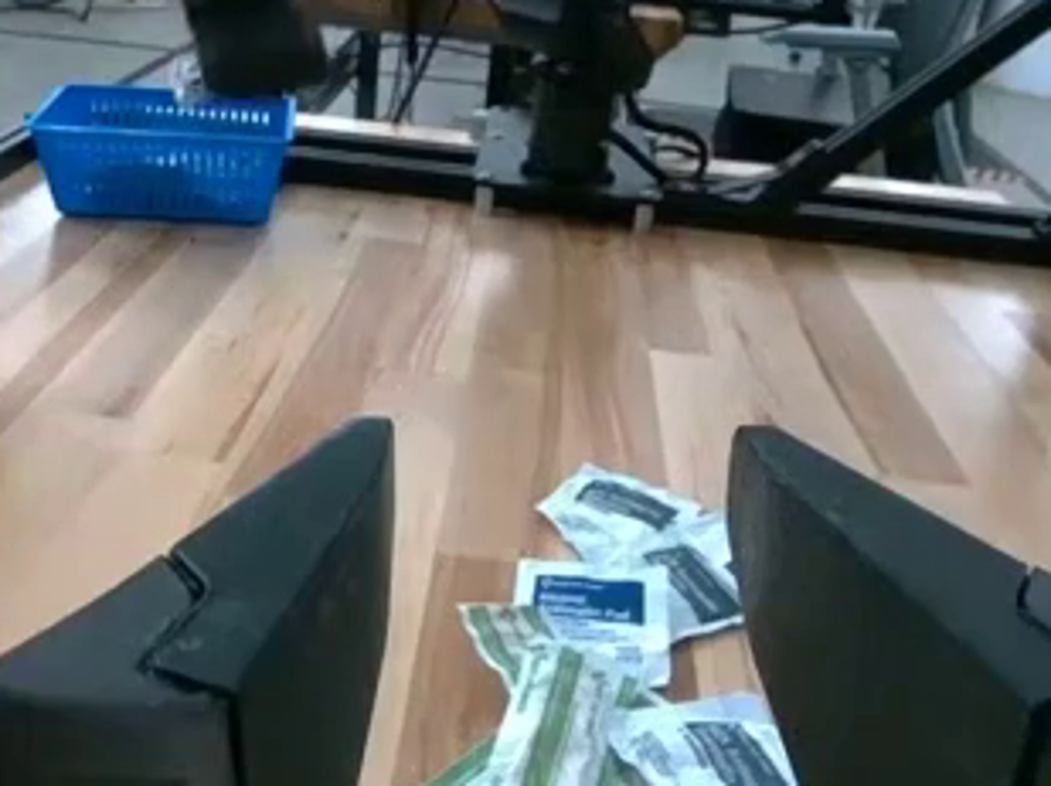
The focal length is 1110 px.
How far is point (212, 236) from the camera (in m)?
0.67
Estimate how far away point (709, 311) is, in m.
0.62
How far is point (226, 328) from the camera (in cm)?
55.1
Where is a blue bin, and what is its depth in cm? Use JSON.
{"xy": [158, 158], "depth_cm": 65.9}
